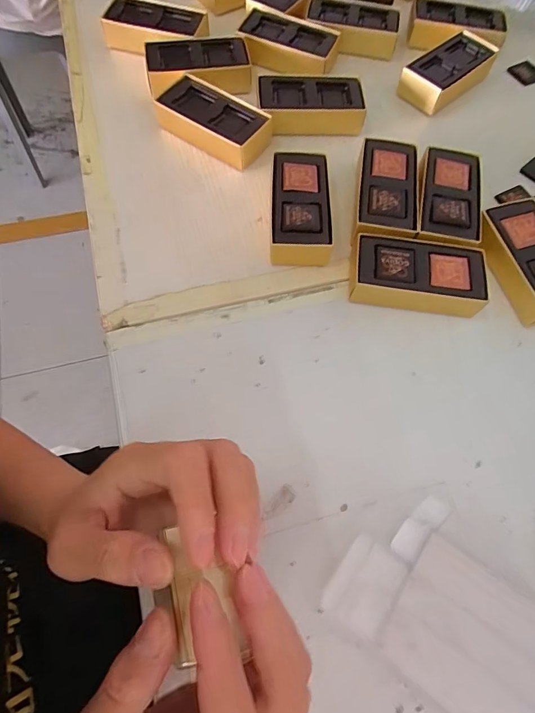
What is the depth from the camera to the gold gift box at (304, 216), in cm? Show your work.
Edge pixels: (304, 153), (301, 267)
Real size across the line of sight ≈ 10.8 cm
Apparent size = √((304 − 301)² + (267 − 153)²) = 114 px
Focal length ≈ 400 px
Depth = focal length × real size ÷ apparent size = 400 × 10.8 ÷ 114 = 37.9 cm
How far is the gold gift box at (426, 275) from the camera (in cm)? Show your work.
Edge pixels: (349, 268), (487, 287)
Real size across the line of sight ≈ 12.5 cm
Apparent size = √((487 − 349)² + (287 − 268)²) = 139 px
Depth = focal length × real size ÷ apparent size = 400 × 12.5 ÷ 139 = 36.0 cm
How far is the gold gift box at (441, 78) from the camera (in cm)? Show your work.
Edge pixels: (405, 101), (488, 42)
Real size across the line of sight ≈ 11.9 cm
Apparent size = √((488 − 405)² + (101 − 42)²) = 102 px
Depth = focal length × real size ÷ apparent size = 400 × 11.9 ÷ 102 = 46.7 cm
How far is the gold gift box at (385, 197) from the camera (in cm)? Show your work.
Edge pixels: (391, 140), (384, 235)
Real size across the line of sight ≈ 9.3 cm
Apparent size = √((391 − 384)² + (235 − 140)²) = 95 px
Depth = focal length × real size ÷ apparent size = 400 × 9.3 ÷ 95 = 39.2 cm
